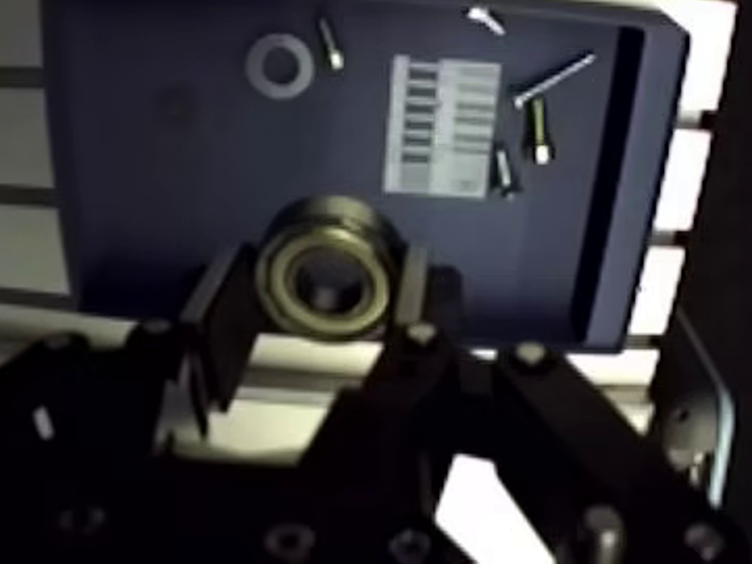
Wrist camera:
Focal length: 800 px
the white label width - 0.036 m.
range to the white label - 0.269 m.
